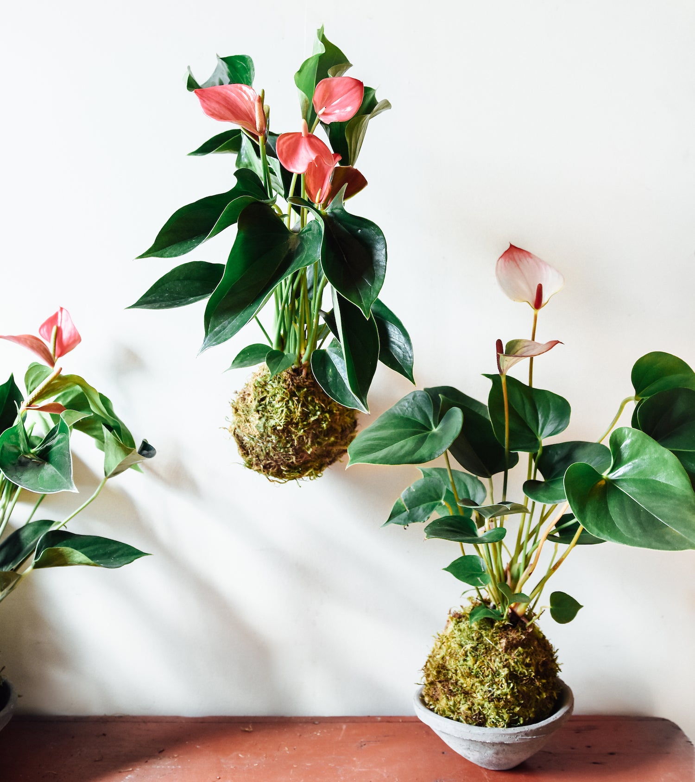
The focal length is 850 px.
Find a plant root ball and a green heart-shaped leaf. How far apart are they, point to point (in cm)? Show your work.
Plant root ball: at (492, 672), depth ≈ 75.1 cm
Green heart-shaped leaf: at (406, 434), depth ≈ 73.5 cm
Gap in the image plane ≈ 22.6 cm
Depth gap = 75.1 - 73.5 = 1.6 cm
Straight-line distance = sqrt(gap in the image plane^2 + depth gap^2) = sqrt(22.6^2 + 1.6^2) = 22.7 cm
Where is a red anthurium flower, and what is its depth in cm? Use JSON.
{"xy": [235, 106], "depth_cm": 67.3}
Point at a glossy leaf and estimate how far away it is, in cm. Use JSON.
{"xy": [257, 269], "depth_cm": 66.1}
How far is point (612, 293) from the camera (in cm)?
87.9
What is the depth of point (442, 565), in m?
0.895
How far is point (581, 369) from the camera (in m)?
0.885
